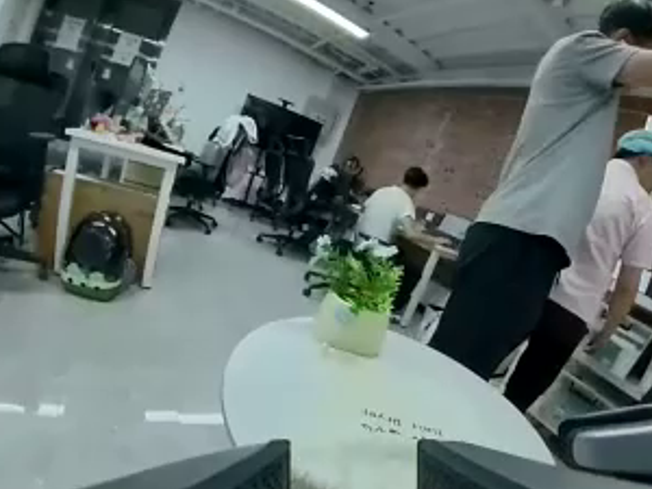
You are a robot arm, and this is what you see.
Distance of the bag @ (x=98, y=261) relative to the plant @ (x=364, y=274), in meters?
Around 1.541m.
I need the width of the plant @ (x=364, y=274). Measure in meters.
The plant @ (x=364, y=274): about 0.136m.
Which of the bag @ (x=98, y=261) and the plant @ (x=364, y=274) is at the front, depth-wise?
The plant is closer to the camera.
